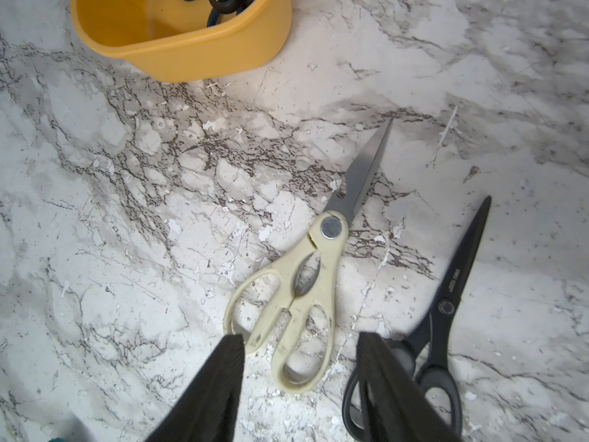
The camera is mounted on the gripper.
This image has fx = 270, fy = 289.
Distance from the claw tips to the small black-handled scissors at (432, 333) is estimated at 12.5 centimeters.
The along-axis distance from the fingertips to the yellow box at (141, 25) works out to 22.1 centimeters.
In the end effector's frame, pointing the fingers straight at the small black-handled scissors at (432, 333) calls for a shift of 9.0 centimeters right and 6.3 centimeters down.
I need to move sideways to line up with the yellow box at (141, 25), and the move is 13.7 centimeters left.
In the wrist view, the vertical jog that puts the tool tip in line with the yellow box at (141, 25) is 10.7 centimeters up.
